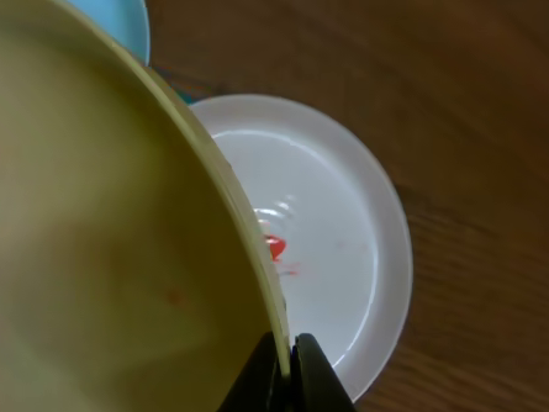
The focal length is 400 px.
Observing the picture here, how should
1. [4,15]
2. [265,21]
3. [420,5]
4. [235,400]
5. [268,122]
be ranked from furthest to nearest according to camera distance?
[420,5] → [265,21] → [268,122] → [4,15] → [235,400]

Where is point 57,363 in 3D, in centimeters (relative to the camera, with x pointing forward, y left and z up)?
(12.2, 6.6, -4.8)

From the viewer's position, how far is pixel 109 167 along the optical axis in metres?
0.108

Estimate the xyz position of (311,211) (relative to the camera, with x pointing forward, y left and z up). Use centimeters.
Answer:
(24.5, -2.3, -0.3)

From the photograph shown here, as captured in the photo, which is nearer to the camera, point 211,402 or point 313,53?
point 211,402

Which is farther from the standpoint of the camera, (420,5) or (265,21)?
(420,5)

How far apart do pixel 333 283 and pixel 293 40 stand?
175mm

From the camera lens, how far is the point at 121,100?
0.333ft

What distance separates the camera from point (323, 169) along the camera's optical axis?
0.249 m

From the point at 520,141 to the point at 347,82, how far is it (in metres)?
0.200

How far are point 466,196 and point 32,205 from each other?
319mm

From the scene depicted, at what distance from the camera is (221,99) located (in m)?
0.219

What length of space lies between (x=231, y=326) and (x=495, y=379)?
29.7 cm

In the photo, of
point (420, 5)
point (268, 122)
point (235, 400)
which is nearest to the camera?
point (235, 400)

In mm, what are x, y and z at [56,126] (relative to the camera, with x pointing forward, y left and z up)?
(108, 58, 21)

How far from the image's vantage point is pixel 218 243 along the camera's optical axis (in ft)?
0.334

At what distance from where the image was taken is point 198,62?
0.842 feet

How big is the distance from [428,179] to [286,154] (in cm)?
14.1

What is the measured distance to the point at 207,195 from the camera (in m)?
0.100

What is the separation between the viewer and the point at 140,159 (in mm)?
105

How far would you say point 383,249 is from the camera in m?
0.247

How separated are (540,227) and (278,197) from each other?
0.927 ft

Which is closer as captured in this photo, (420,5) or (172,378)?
(172,378)
